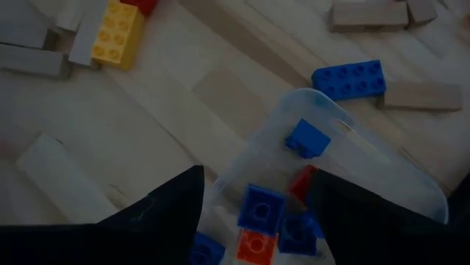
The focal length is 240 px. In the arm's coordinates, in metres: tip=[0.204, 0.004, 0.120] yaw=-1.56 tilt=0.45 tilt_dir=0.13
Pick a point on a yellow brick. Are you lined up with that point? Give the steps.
Yellow brick: pixel (116, 41)
Going straight down, the gripper lands at: (254, 163)
Offset right in the picture ≈ -0.139 m
Offset up in the picture ≈ 0.123 m
Picture right, in the arm's axes = (cos(yaw), sin(yaw)) = (cos(-1.56), sin(-1.56)) = (0.011, -1.000)
Picture up, in the arm's axes = (-sin(yaw), cos(yaw)) = (1.000, 0.011)
Move = offset right × picture right + offset up × picture up = -0.139 × (0.011, -1.000) + 0.123 × (1.000, 0.011) = (0.121, 0.140) m
Target = tip + move = (0.204, 0.004) + (0.121, 0.140) = (0.325, 0.144) m
Distance to move = √(0.121² + 0.140²) = 0.185 m
Lined up (within 0.02 m)? 0.185 ≥ 0.02, so no
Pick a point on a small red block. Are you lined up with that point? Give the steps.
Small red block: pixel (257, 245)
Going straight down, the gripper lands at: (254, 163)
Offset right in the picture ≈ 0.001 m
Offset up in the picture ≈ -0.071 m
Picture right, in the arm's axes = (cos(yaw), sin(yaw)) = (cos(-1.56), sin(-1.56)) = (0.011, -1.000)
Picture up, in the arm's axes = (-sin(yaw), cos(yaw)) = (1.000, 0.011)
Move = offset right × picture right + offset up × picture up = 0.001 × (0.011, -1.000) + (-0.071) × (1.000, 0.011) = (-0.071, -0.002) m
Target = tip + move = (0.204, 0.004) + (-0.071, -0.002) = (0.133, 0.002) m
Distance to move = √((-0.071)² + (-0.002)²) = 0.071 m
Lined up (within 0.02 m)? 0.071 ≥ 0.02, so no
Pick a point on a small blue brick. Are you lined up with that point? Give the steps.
Small blue brick: pixel (348, 81)
Going straight down, the gripper lands at: (254, 163)
Offset right in the picture ≈ 0.091 m
Offset up in the picture ≈ 0.080 m
Picture right, in the arm's axes = (cos(yaw), sin(yaw)) = (cos(-1.56), sin(-1.56)) = (0.011, -1.000)
Picture up, in the arm's axes = (-sin(yaw), cos(yaw)) = (1.000, 0.011)
Move = offset right × picture right + offset up × picture up = 0.091 × (0.011, -1.000) + 0.080 × (1.000, 0.011) = (0.081, -0.090) m
Target = tip + move = (0.204, 0.004) + (0.081, -0.090) = (0.285, -0.086) m
Distance to move = √(0.081² + (-0.090)²) = 0.121 m
Lined up (within 0.02 m)? 0.121 ≥ 0.02, so no
